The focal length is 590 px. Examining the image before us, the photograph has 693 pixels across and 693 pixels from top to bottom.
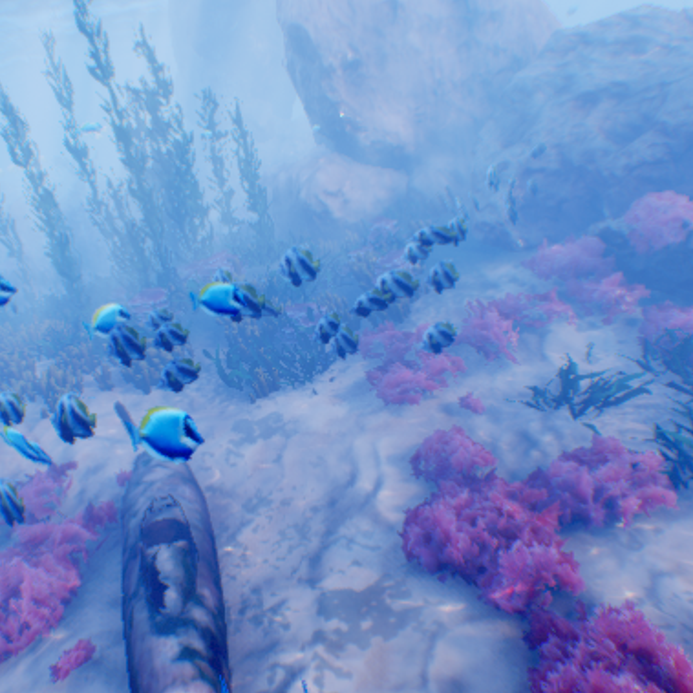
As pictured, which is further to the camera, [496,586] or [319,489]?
[319,489]

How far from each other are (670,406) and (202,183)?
99.6ft

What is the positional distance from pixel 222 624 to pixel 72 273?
12344mm

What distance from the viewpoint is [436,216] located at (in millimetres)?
18688

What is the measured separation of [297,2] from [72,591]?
1801 cm

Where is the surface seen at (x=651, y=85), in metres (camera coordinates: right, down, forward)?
(7.17, -6.25, 15.33)

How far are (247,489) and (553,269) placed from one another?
7922mm

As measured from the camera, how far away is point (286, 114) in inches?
1514

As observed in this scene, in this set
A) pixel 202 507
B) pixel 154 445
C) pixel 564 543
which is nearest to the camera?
pixel 154 445

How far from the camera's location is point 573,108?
53.0ft

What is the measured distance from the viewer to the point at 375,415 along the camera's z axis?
429 inches

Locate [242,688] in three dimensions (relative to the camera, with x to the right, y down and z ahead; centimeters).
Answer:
(-103, 329, 544)

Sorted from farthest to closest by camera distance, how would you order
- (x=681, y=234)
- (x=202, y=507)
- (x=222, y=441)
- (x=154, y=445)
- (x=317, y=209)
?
(x=317, y=209) → (x=681, y=234) → (x=222, y=441) → (x=202, y=507) → (x=154, y=445)

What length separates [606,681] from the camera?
174 inches

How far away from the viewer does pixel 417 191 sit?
1872 centimetres

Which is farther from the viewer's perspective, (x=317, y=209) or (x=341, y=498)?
(x=317, y=209)

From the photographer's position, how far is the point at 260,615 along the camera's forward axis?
21.4ft

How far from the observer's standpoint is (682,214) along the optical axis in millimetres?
11904

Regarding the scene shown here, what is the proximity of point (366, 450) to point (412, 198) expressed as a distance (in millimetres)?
10993

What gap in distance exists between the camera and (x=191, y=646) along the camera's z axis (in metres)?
5.26

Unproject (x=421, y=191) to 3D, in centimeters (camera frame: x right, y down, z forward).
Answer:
(217, -477, 1867)

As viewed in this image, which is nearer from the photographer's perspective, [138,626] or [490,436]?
[138,626]

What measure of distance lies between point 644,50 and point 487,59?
532cm
